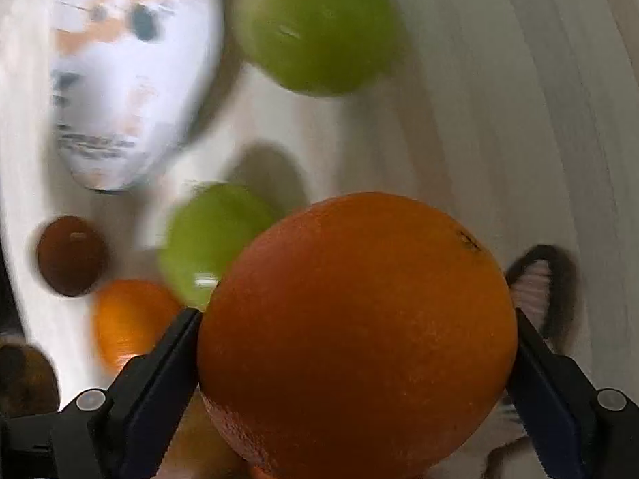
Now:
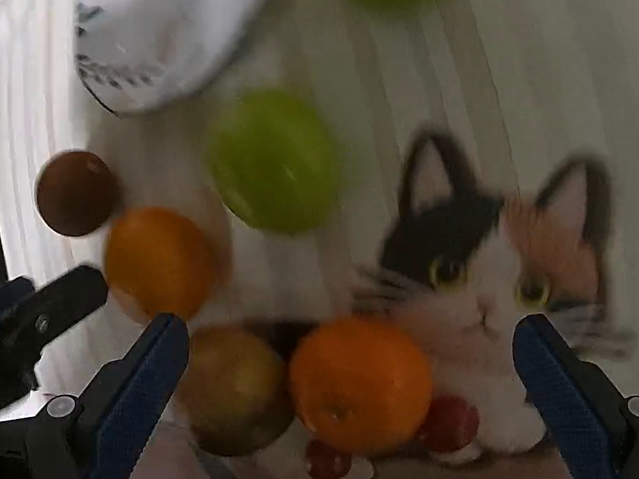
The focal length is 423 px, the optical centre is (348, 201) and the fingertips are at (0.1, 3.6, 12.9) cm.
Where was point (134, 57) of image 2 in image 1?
[106, 128]
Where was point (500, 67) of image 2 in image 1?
[456, 151]
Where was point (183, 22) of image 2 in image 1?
[147, 94]
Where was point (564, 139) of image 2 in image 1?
[524, 228]
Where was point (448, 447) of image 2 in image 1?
out of view
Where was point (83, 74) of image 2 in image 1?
[61, 144]
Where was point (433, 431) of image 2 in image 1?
out of view
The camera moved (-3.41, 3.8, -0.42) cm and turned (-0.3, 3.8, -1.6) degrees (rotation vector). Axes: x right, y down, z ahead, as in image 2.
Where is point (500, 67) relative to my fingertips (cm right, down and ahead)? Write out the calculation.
In image 1: (456, 151)
Lens distortion: too large to triangulate
Depth by eye ≈ 16.9 cm
Right of the camera ≈ 6.6 cm
Down from the camera ≈ -5.8 cm
From the fingertips = (right, down, depth) − fingertips = (6.6, -5.8, 16.9) − (0.1, 3.6, 12.9) = (6.5, -9.4, 4.0) cm
Would the fingertips close on that exact spot? no
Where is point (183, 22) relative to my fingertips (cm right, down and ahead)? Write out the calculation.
In image 1: (147, 94)
Lens distortion: noticeable, but triangulation still works here
Corrected for the turn = (147, 94) rotated by (0.3, -3.8, 1.6) degrees = (114, 82)
Parallax in x = 114 − 183 = -69 px
Pixels from centre = 114 − 348 = -234 px
Depth = (focal length × move right − pixels from centre × move ahead) ÷ parallax = (423 × (-3.41) − (-234) × (-0.42)) ÷ (-69) = (-1442.43 − 98.28) ÷ (-69) = -1540.71 ÷ (-69) = 22.3 cm
Right of the camera ≈ -9.9 cm
Down from the camera ≈ -10.7 cm
From the fingertips = (right, down, depth) − fingertips = (-9.9, -10.7, 22.3) − (0.1, 3.6, 12.9) = (-10.0, -14.3, 9.4) cm
Would the fingertips close on that exact spot? no
